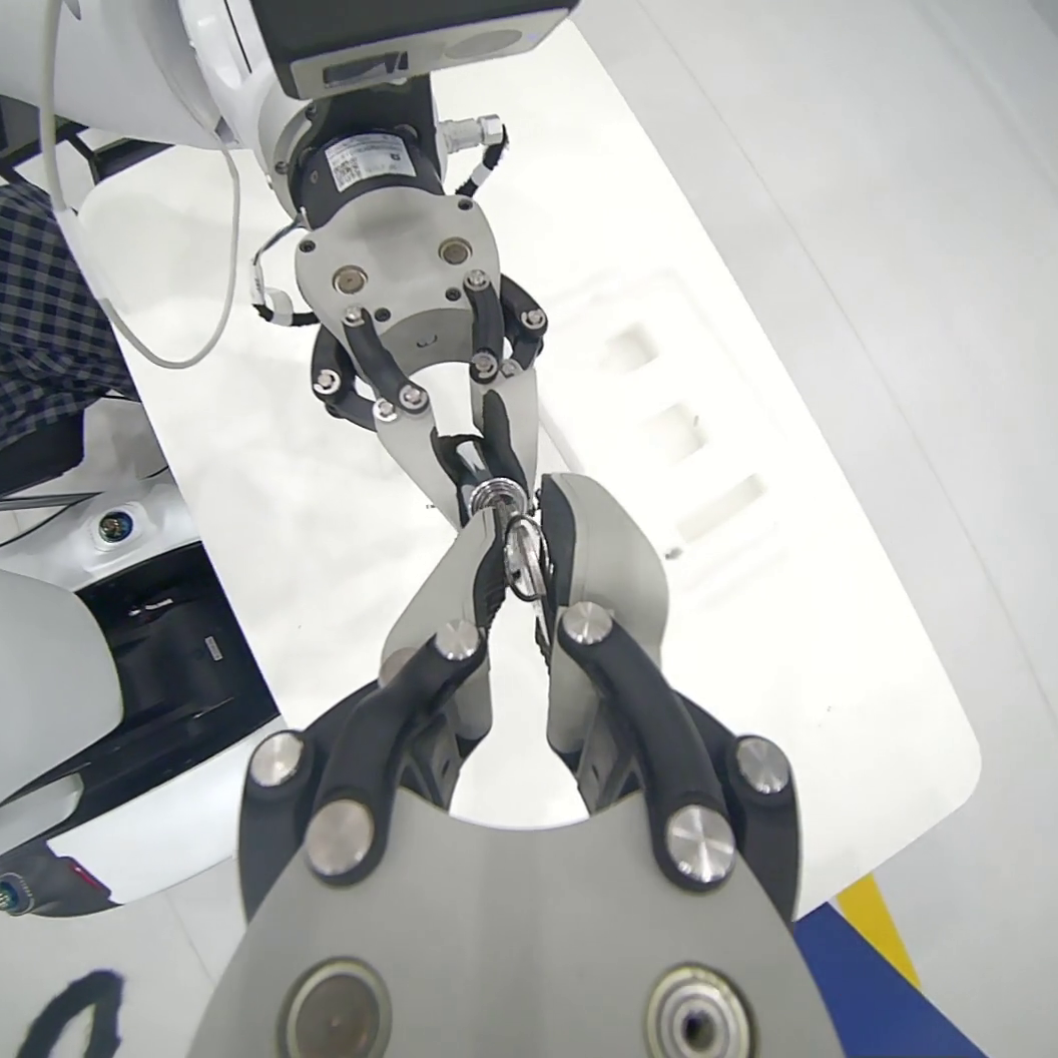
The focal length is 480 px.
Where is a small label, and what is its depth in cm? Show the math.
Position in the image: (366, 160)
Endpoints: (329, 167), (406, 151)
Apparent size = √((406 - 329)² + (167 - 151)²) = 79 px
True size ≈ 3.0 cm
Distance = focal length · true size / apparent size = 480 · 3.0 / 79 = 18.2 cm
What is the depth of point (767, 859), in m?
0.06
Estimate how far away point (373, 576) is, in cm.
45.1
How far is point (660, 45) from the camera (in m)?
1.30
